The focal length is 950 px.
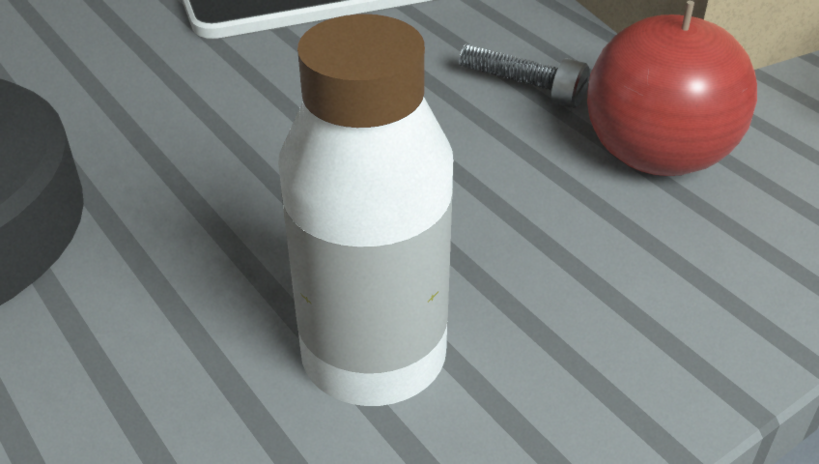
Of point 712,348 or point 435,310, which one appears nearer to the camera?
point 435,310

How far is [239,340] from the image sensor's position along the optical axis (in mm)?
298

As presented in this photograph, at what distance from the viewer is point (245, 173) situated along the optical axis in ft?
1.183

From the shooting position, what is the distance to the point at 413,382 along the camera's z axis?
0.277 m

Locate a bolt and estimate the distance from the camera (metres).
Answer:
(557,81), 0.381 metres

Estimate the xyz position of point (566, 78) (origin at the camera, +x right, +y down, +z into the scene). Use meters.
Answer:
(0.063, -0.061, 0.380)

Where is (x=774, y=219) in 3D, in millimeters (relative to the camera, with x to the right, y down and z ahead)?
(131, -4, 340)

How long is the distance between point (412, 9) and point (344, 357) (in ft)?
0.777

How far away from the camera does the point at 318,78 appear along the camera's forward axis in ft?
0.708

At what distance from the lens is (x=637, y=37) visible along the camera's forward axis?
0.333 meters

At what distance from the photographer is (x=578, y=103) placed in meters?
0.392

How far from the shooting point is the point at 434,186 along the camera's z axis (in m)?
0.235

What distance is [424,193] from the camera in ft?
0.763

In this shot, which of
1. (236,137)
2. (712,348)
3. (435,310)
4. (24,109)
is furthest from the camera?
(236,137)

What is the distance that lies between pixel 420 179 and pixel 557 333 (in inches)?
3.67

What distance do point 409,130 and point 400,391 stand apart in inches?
3.42

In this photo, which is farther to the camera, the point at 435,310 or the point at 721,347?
the point at 721,347

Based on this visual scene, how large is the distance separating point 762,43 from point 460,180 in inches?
6.04
